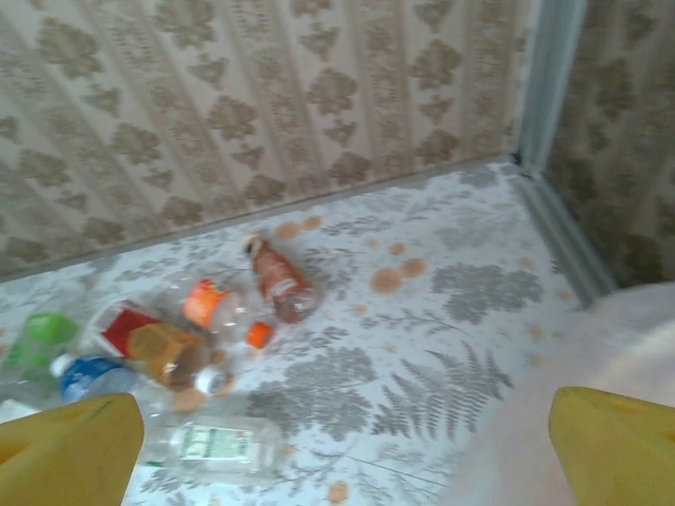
From the viewpoint of this photo, point (508, 481) is 132 mm away.
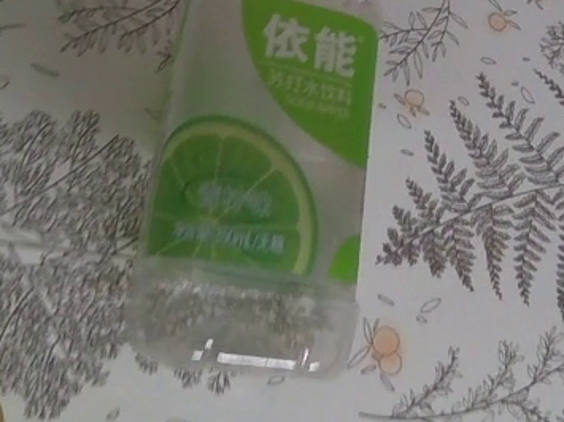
From the viewpoint of this photo, point (59, 57) is 195 mm away.
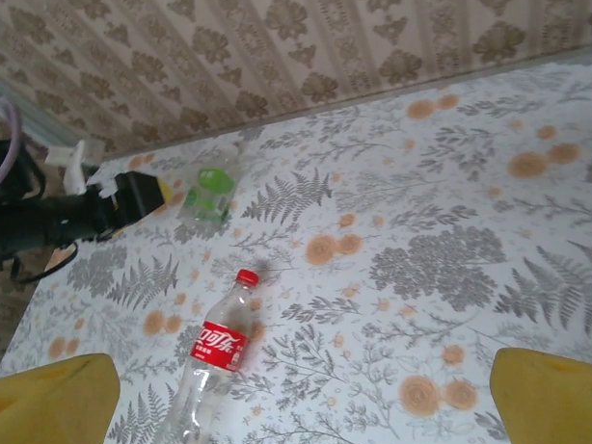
From the viewpoint of this photo, point (225, 42) is 615 mm away.
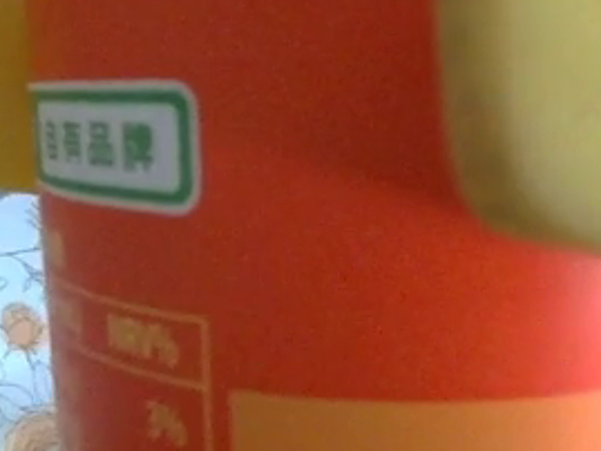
From the viewpoint of this photo, point (394, 387) is 47 mm away.
